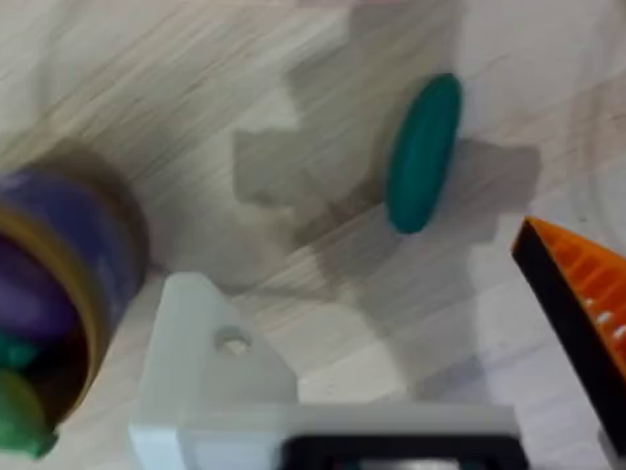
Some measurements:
The spot at (266, 243) and the spot at (93, 280): which is further from the camera?
The spot at (266, 243)
The spot at (13, 315) and the spot at (519, 398): which is further from the camera?
The spot at (519, 398)
The spot at (617, 129) and the spot at (90, 287): which is further from the camera?
The spot at (617, 129)
I need to know if the spot at (608, 244) is closer than 200 mm to the camera. Reply YES or NO.
NO
how far apart the spot at (608, 244) and the spot at (617, 129)
72 mm
What is the true 3D distance from the spot at (90, 287) to the spot at (266, 243)?
113 mm
